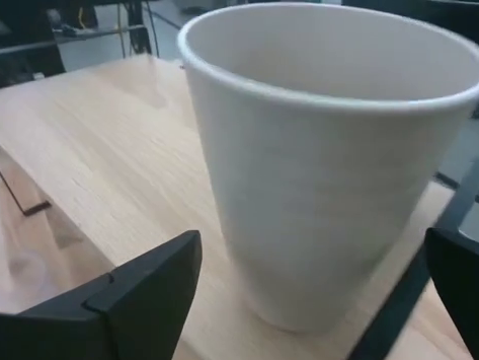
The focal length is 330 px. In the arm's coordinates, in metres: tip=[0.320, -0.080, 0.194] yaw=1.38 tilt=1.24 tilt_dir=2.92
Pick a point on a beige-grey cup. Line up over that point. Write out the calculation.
Beige-grey cup: pixel (331, 173)
Where the gripper would land: (298, 308)
Error right in the image ≈ -0.003 m
Error up in the image ≈ -0.013 m, after correcting for the viewing angle (in raw pixels, the point is above the landing spot)
Image right, in the arm's axes = (cos(yaw), sin(yaw)) = (cos(1.38), sin(1.38)) = (0.190, 0.982)
Image up, in the arm's axes = (-sin(yaw), cos(yaw)) = (-0.982, 0.190)
Move = error right × image right + error up × image up = -0.003 × (0.190, 0.982) + (-0.013) × (-0.982, 0.190) = (0.012, -0.005) m
New position = tip + move = (0.320, -0.080) + (0.012, -0.005) = (0.332, -0.085) m
Distance to move = √(0.012² + (-0.005)²) = 0.013 m
Lined up already (within 0.02 m)? 0.013 < 0.02, so yes
